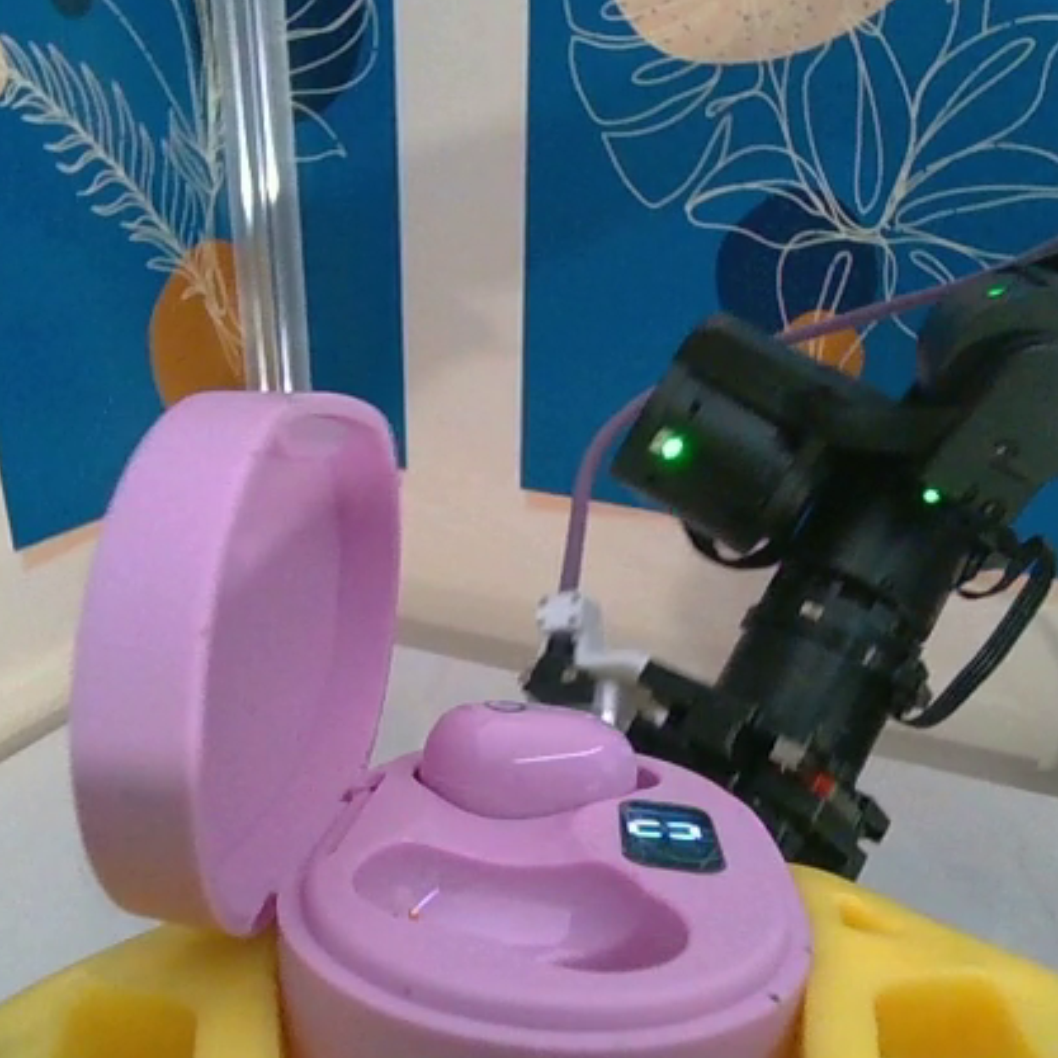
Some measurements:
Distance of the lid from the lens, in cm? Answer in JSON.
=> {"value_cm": 8.1}
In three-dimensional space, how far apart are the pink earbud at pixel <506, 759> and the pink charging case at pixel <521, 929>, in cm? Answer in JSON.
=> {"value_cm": 1.7}
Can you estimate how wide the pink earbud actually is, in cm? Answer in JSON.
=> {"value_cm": 1.0}
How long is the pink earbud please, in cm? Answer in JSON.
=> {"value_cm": 2.0}
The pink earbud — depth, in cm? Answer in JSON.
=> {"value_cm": 8.8}
